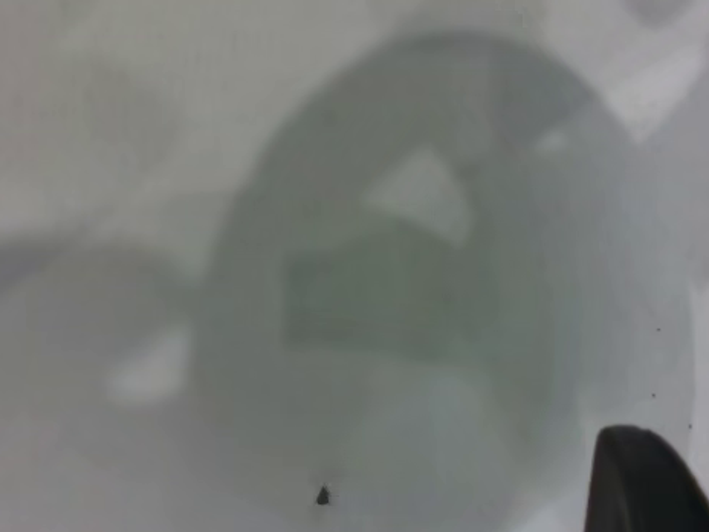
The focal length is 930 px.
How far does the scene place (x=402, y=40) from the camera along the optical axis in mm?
261

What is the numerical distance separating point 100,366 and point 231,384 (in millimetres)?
34

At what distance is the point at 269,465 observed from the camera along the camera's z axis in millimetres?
245

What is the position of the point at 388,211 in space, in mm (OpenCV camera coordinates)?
(10, -15, 265)

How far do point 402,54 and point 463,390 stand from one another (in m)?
0.10

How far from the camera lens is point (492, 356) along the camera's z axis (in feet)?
0.90

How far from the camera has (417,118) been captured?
0.27 metres

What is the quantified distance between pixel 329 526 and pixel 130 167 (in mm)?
108

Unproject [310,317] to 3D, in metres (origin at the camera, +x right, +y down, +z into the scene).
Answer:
(-0.012, 0.014, 0.254)

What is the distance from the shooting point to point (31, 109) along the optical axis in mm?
228

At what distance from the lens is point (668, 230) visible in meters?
0.29

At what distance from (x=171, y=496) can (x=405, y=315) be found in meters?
0.08

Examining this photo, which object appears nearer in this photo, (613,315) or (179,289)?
(179,289)

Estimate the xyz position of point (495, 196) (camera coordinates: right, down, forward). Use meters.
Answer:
(0.042, -0.021, 0.279)

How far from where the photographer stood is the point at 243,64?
24.6 cm

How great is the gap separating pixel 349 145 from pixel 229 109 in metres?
0.04

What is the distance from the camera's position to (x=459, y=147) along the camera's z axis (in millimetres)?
275

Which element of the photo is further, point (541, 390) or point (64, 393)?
point (541, 390)

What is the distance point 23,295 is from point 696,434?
0.21 meters

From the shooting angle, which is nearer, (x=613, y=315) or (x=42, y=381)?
(x=42, y=381)

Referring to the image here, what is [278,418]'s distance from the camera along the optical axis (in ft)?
0.81
